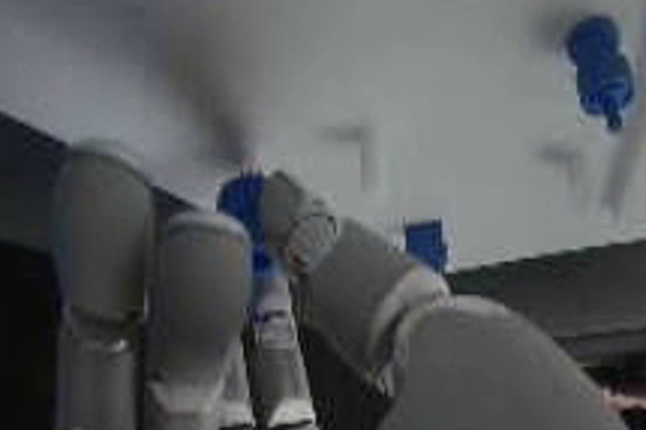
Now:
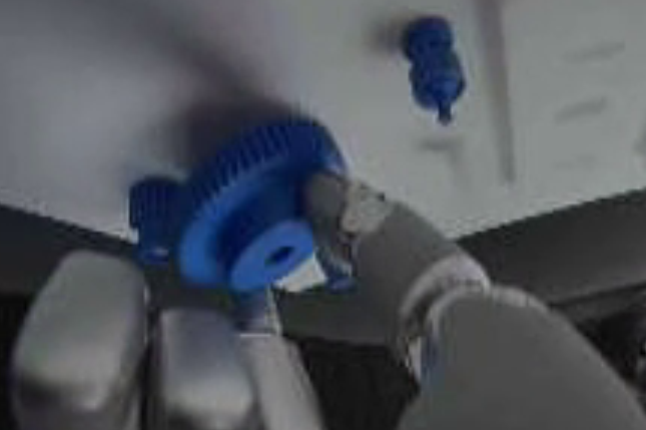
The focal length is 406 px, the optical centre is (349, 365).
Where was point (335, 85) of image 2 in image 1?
[487, 72]
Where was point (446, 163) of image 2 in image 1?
[564, 177]
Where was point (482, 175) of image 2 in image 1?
[588, 195]
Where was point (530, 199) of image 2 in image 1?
[623, 227]
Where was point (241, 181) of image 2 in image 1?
moved
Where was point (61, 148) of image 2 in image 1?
[161, 86]
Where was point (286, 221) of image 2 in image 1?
moved
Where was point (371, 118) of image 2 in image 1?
[509, 116]
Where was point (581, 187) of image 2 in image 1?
out of view
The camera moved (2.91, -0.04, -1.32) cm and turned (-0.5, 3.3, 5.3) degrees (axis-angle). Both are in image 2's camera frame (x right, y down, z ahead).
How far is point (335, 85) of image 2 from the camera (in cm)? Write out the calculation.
Match in image 1: (487, 72)
Lens distortion: too large to triangulate
Estimated depth ≈ 10.7 cm
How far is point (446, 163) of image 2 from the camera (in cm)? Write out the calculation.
Match in image 1: (564, 177)
Lens distortion: too large to triangulate
Estimated depth ≈ 16.1 cm
